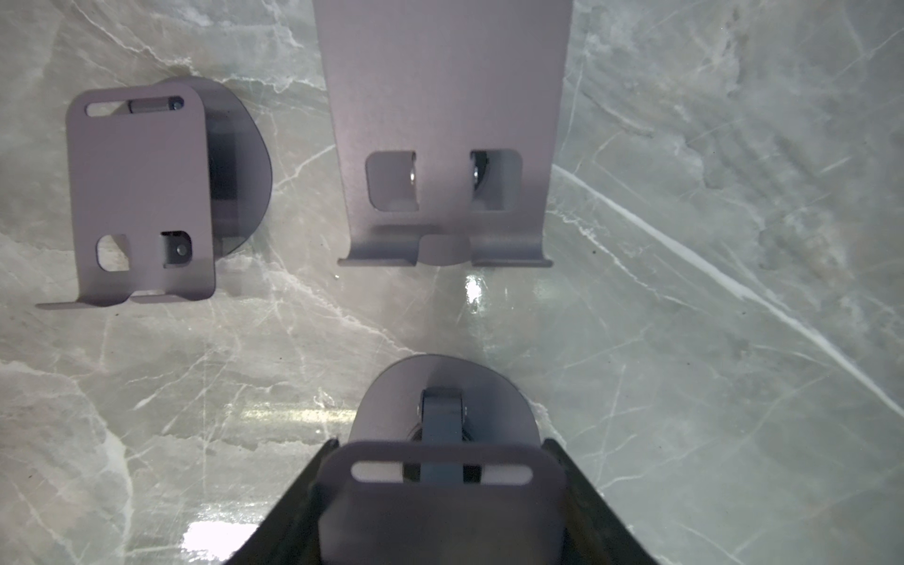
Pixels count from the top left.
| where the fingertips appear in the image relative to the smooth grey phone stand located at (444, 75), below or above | below |
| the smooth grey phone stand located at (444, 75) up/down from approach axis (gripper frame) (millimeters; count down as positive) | -94 |
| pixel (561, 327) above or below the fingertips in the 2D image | above |
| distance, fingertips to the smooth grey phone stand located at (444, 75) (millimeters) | 98 |
